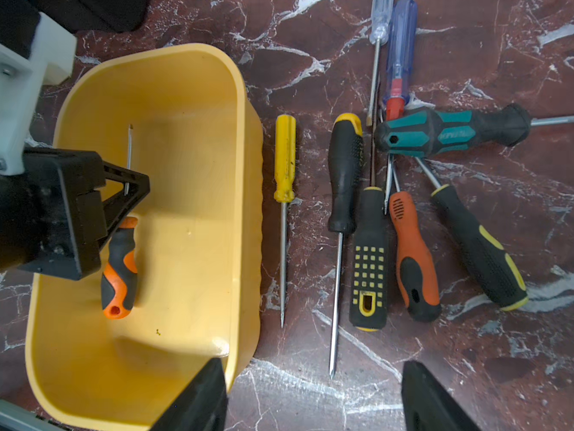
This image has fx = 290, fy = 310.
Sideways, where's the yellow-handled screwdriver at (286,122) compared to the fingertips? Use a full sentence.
Centering the tool tip on the yellow-handled screwdriver at (286,122) calls for a sideways translation of 2.3 centimeters to the left.
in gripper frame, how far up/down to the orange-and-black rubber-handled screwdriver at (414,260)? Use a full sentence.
The up/down move of the end effector in its own frame that lines it up with the orange-and-black rubber-handled screwdriver at (414,260) is 2.6 centimeters down.
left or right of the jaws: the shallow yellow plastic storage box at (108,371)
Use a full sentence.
To center on the shallow yellow plastic storage box, the arm must translate left.
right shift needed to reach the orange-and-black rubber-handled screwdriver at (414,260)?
yes
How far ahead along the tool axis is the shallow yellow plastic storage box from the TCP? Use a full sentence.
Along the tool axis, the shallow yellow plastic storage box sits beyond the tool tip by 8.7 centimeters.
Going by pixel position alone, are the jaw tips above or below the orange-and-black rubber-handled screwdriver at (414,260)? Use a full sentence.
In the image, the jaw tips are below the orange-and-black rubber-handled screwdriver at (414,260).
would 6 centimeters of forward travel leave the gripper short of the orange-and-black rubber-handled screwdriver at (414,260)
yes
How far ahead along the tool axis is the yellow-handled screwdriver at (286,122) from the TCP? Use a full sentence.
Counting only the direction the gripper points, the yellow-handled screwdriver at (286,122) is ahead of the jaw tips by 18.2 centimeters.
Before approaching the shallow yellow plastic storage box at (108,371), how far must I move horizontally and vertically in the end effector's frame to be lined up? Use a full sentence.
In the end effector's frame, pointing the fingers straight at the shallow yellow plastic storage box at (108,371) calls for a shift of 16.0 centimeters to the left and 11.7 centimeters down.
